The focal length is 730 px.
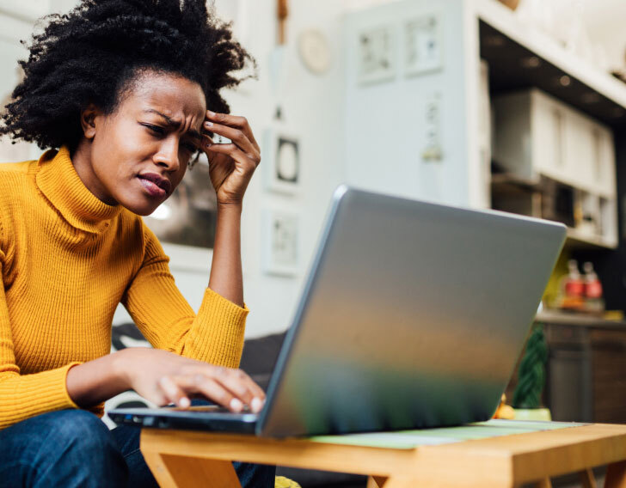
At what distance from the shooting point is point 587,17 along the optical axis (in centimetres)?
511

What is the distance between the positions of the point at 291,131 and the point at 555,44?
5.69 ft

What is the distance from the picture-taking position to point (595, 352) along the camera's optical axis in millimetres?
4371

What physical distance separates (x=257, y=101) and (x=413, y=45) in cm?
91

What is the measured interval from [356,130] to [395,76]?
347mm

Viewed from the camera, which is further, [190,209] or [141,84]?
[190,209]

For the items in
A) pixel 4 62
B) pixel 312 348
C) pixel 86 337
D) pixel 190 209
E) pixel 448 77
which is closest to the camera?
pixel 312 348

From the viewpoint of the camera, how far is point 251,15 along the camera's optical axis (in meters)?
3.33

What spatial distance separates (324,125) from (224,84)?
2305 mm

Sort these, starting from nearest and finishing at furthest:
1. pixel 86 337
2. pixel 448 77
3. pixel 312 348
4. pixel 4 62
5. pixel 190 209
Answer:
pixel 312 348
pixel 86 337
pixel 4 62
pixel 190 209
pixel 448 77

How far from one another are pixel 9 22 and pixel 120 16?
1.24 m

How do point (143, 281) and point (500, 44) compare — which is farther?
point (500, 44)

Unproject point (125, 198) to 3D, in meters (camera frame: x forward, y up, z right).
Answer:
(1.17, 0.07, -0.30)

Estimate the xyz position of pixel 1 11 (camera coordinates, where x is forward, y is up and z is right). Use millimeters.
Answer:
(2248, 714, -957)

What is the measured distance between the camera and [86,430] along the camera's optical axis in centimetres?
75

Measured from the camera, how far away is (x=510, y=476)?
22.6 inches

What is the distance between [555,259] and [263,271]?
2.45m

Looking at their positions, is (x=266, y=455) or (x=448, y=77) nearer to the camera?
(x=266, y=455)

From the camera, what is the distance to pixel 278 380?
64cm

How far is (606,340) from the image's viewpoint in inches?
177

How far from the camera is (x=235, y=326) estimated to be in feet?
4.05

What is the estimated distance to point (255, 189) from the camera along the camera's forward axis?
3271 millimetres

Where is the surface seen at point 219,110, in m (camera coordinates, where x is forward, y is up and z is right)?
(1.48, 0.27, -0.19)
